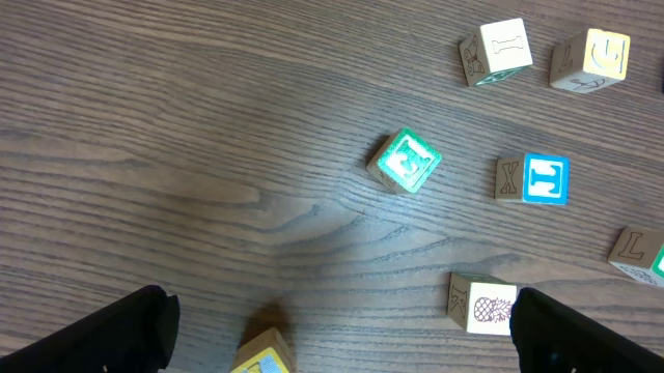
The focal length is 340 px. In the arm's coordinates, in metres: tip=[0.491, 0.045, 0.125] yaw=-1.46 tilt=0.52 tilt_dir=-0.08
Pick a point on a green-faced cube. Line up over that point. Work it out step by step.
Green-faced cube: pixel (406, 161)
Going straight down, the gripper lands at: (310, 249)
Error right in the image ≈ 0.055 m
Error up in the image ≈ 0.055 m
Image right, in the arm's axes = (cos(yaw), sin(yaw)) = (cos(-1.46), sin(-1.46)) = (0.111, -0.994)
Image up, in the arm's axes = (-sin(yaw), cos(yaw)) = (0.994, 0.111)
Move = error right × image right + error up × image up = 0.055 × (0.111, -0.994) + 0.055 × (0.994, 0.111) = (0.061, -0.049) m
Goal = tip + move = (0.491, 0.045) + (0.061, -0.049) = (0.552, -0.004) m
Distance to move = √(0.061² + (-0.049)²) = 0.078 m
Lined up before moving (within 0.02 m)? 0.078 ≥ 0.02, so no
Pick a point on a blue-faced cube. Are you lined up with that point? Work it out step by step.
Blue-faced cube: pixel (545, 178)
Going straight down, the gripper lands at: (310, 249)
Error right in the image ≈ 0.145 m
Error up in the image ≈ 0.046 m
Image right, in the arm's axes = (cos(yaw), sin(yaw)) = (cos(-1.46), sin(-1.46)) = (0.111, -0.994)
Image up, in the arm's axes = (-sin(yaw), cos(yaw)) = (0.994, 0.111)
Move = error right × image right + error up × image up = 0.145 × (0.111, -0.994) + 0.046 × (0.994, 0.111) = (0.062, -0.139) m
Goal = tip + move = (0.491, 0.045) + (0.062, -0.139) = (0.553, -0.094) m
Distance to move = √(0.062² + (-0.139)²) = 0.152 m
Lined up (within 0.02 m)? 0.152 ≥ 0.02, so no
